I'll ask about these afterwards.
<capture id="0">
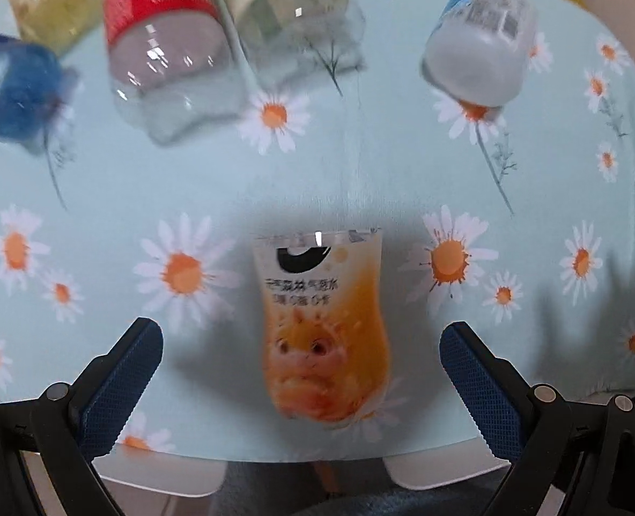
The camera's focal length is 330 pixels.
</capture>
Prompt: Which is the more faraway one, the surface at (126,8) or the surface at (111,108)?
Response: The surface at (111,108).

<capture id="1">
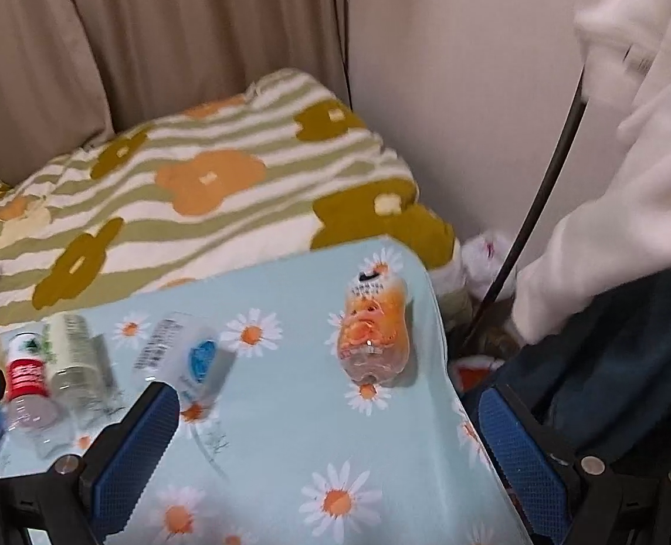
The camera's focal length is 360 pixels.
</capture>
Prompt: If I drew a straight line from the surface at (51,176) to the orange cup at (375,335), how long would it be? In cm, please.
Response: 141.4 cm.

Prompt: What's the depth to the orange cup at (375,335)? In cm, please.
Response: 27.6 cm.

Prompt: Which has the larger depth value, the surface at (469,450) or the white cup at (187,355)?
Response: The white cup at (187,355).

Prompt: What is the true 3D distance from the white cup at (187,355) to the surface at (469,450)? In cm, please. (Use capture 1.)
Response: 23.4 cm.

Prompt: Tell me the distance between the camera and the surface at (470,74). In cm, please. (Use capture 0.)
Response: 15.0 cm.

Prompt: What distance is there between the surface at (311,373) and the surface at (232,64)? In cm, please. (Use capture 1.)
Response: 143.6 cm.

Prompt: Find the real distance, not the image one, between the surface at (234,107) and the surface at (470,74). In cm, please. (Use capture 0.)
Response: 13.6 cm.

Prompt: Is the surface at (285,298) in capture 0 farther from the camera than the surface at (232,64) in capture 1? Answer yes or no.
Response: No.

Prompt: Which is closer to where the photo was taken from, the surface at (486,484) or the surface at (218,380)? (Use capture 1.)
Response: The surface at (486,484).

